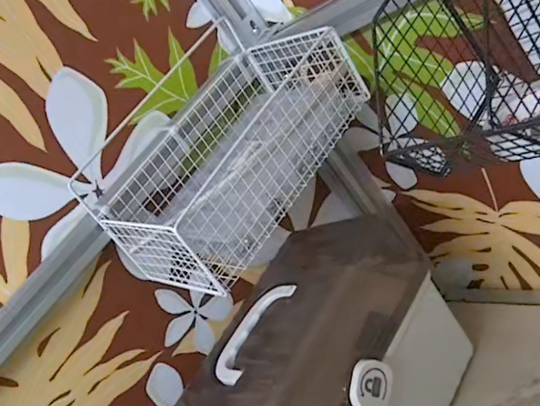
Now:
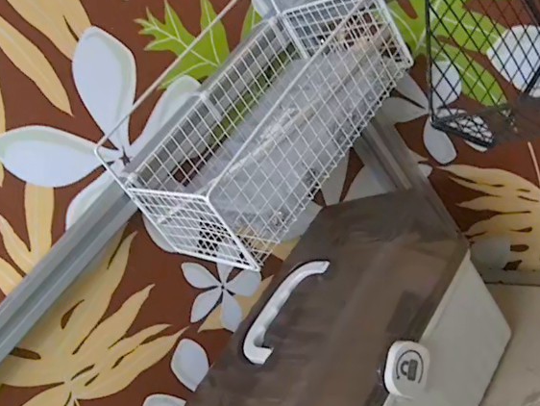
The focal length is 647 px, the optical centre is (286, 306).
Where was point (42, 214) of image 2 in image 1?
[18, 246]
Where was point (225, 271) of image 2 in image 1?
[197, 297]
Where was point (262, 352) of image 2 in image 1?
[233, 374]
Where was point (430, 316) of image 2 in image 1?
[393, 334]
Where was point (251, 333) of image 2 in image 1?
[223, 356]
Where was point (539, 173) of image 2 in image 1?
[494, 197]
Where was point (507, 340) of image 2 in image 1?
[469, 355]
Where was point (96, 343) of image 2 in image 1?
[72, 370]
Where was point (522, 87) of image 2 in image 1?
[470, 118]
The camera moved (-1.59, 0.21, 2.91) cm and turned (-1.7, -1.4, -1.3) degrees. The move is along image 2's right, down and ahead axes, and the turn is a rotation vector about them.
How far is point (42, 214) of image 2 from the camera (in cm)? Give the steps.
Match in image 1: (18, 246)
Lens distortion: small, but non-square pixels can throw off triangulation
Estimated depth ≈ 61.6 cm
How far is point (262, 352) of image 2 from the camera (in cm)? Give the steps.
Match in image 1: (233, 374)
Lens distortion: small
Corrected for the turn = (233, 374) rotated by (1.7, 1.4, 1.3) degrees = (248, 354)
Shift in x = 248 - 262 = -14 px
Pixels from centre = 248 - 286 = -38 px
Depth = (focal length · move right - pixels from centre · move ahead) / shift = (647 · (-1.59) - (-38) · 2.91) / (-14) = (-1028.73 - (-110.58)) / (-14) = -918.15 / (-14) = 65.6 cm
